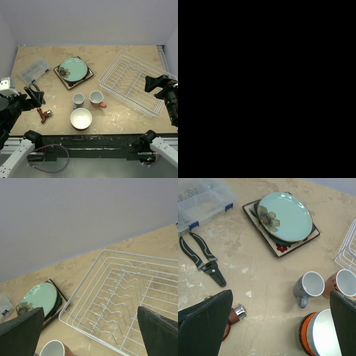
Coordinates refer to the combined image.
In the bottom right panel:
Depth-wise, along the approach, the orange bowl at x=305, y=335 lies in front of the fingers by 0.05 m.
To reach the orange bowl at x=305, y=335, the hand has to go right.
